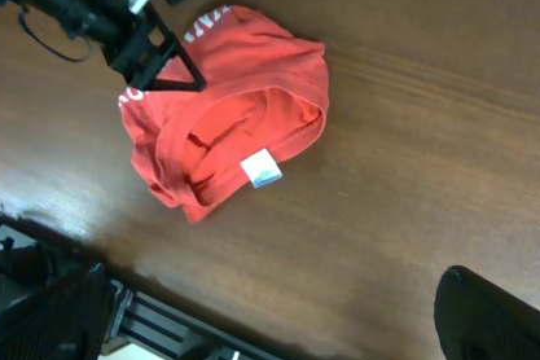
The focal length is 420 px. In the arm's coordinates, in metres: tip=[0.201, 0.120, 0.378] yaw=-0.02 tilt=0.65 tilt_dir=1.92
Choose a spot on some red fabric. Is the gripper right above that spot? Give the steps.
Red fabric: pixel (259, 108)
Where the gripper would land: (366, 221)
Offset right in the picture ~ -0.108 m
Offset up in the picture ~ 0.123 m
Picture right, in the arm's axes = (cos(yaw), sin(yaw)) = (cos(-0.02), sin(-0.02)) = (1.000, -0.020)
Picture up, in the arm's axes = (-sin(yaw), cos(yaw)) = (0.020, 1.000)
Move = offset right * picture right + offset up * picture up = -0.108 * (1.000, -0.020) + 0.123 * (0.020, 1.000) = (-0.106, 0.125) m
Target = tip + move = (0.201, 0.120) + (-0.106, 0.125) = (0.095, 0.245) m
Distance to move = sqrt((-0.106)**2 + 0.125**2) = 0.164 m
Lined up (within 0.02 m)? 0.164 >= 0.02, so no
